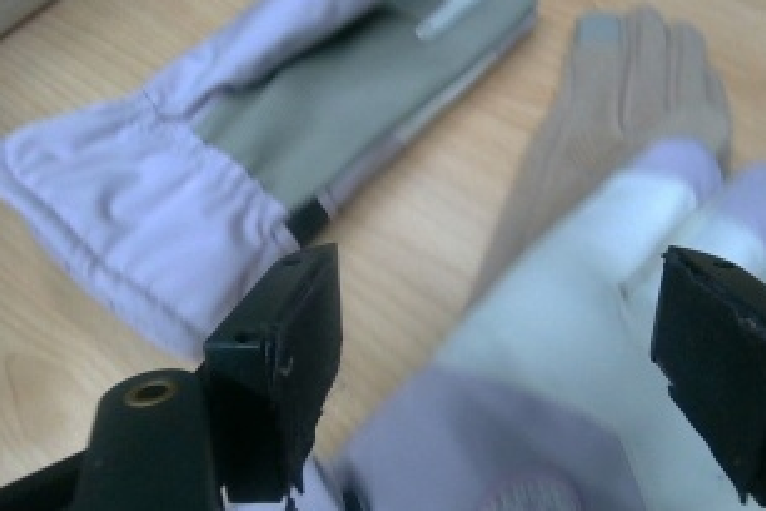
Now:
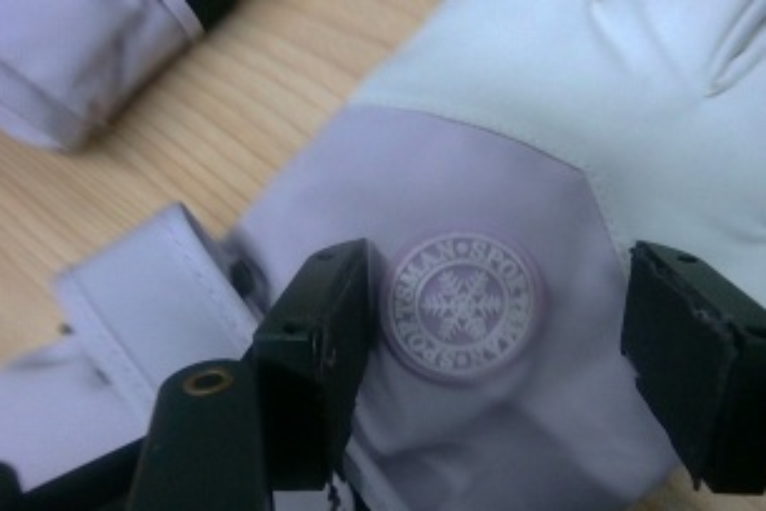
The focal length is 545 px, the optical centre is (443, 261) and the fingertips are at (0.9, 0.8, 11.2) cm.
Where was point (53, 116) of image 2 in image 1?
[195, 342]
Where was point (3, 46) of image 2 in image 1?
[166, 293]
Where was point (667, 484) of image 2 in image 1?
out of view
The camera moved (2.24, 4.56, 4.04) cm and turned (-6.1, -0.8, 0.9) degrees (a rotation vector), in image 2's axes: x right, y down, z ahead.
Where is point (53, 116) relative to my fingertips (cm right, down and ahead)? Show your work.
In image 1: (195, 342)
Lens distortion: small
Corrected for the turn = (195, 342) rotated by (6.1, 0.8, -0.9) degrees = (207, 287)
Parallax in y = 287 - 116 = 171 px
Pixels from centre = 287 - 261 = 26 px
Depth = (focal length * move down - pixels from centre * move ahead) / parallax = (545 * 4.56 - 26 * 4.04) / 171 = (2485.2 - 105.04) / 171 = 2380.16 / 171 = 13.9 cm
Right of the camera = (x - centre x) * depth / focal length = (53 - 443) * 13.9 / 545 = -9.9 cm
Down from the camera = (y - centre y) * depth / focal length = (116 - 261) * 13.9 / 545 = -3.7 cm
From the fingertips = (right, down, depth) - fingertips = (-9.9, -3.7, 13.9) - (0.9, 0.8, 11.2) = (-10.8, -4.5, 2.7) cm
Would closing now pinch that exact spot? no
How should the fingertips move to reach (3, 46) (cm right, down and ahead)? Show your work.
In image 1: (166, 293)
Lens distortion: small
Corrected for the turn = (166, 293) rotated by (6.1, 0.8, -0.9) degrees = (176, 239)
Parallax in y = 239 - 46 = 193 px
Pixels from centre = 239 - 261 = -22 px
Depth = (focal length * move down - pixels from centre * move ahead) / parallax = (545 * 4.56 - (-22) * 4.04) / 193 = (2485.2 - (-88.88)) / 193 = 2574.08 / 193 = 13.3 cm
Right of the camera = (x - centre x) * depth / focal length = (3 - 443) * 13.3 / 545 = -10.7 cm
Down from the camera = (y - centre y) * depth / focal length = (46 - 261) * 13.3 / 545 = -5.2 cm
From the fingertips = (right, down, depth) - fingertips = (-10.7, -5.2, 13.3) - (0.9, 0.8, 11.2) = (-11.6, -6.0, 2.1) cm
Would closing now pinch that exact spot? no
